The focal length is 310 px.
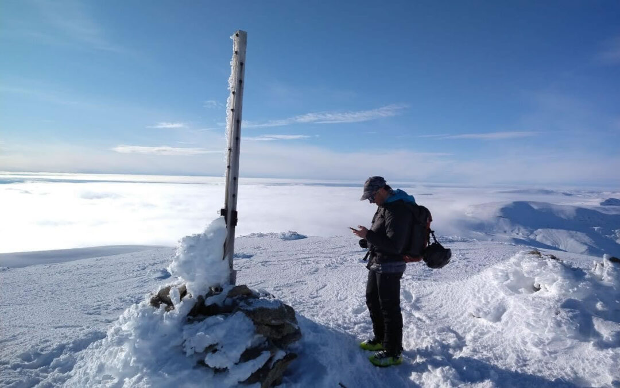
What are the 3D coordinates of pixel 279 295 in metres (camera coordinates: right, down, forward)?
(-0.59, 1.94, 5.99)

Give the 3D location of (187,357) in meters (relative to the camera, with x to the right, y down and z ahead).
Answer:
(-1.20, 1.59, 3.07)

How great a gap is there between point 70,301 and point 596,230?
6101cm

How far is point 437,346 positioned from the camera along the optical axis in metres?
4.10

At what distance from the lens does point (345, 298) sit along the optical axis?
5754mm

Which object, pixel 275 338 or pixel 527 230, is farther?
pixel 527 230

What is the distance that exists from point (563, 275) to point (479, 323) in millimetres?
1385

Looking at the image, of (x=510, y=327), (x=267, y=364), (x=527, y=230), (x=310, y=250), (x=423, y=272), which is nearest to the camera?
(x=267, y=364)

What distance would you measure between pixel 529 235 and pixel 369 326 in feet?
155

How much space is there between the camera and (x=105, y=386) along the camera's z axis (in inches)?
117

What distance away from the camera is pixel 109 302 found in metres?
5.52

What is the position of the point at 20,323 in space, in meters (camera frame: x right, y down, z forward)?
(-4.13, 1.84, 4.49)

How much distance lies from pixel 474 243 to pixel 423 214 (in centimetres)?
901

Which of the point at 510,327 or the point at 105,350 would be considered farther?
the point at 510,327

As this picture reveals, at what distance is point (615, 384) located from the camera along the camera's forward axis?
312 cm

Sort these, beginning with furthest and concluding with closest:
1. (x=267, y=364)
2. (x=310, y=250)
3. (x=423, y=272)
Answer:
(x=310, y=250), (x=423, y=272), (x=267, y=364)

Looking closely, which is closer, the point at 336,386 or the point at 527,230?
the point at 336,386

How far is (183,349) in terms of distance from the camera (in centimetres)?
312

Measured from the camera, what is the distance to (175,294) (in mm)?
3361

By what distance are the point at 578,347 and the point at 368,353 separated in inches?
94.9

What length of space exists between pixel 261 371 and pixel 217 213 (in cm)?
195

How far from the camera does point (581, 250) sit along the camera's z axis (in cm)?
3328

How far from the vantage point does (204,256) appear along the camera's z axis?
3613 mm
